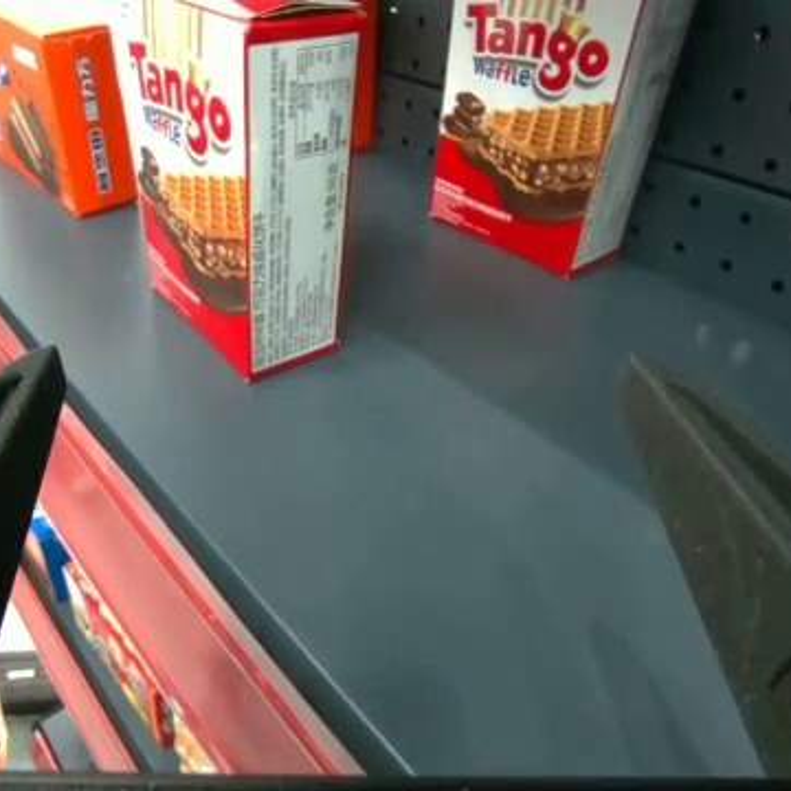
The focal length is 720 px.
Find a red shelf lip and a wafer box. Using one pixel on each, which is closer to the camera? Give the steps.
Red shelf lip: pixel (264, 734), depth ≈ 19.0 cm
Wafer box: pixel (563, 64), depth ≈ 29.8 cm
Comparison: 19.0 < 29.8
Answer: red shelf lip
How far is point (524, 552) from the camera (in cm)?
22.5
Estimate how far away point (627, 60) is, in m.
0.279
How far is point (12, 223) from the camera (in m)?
0.390
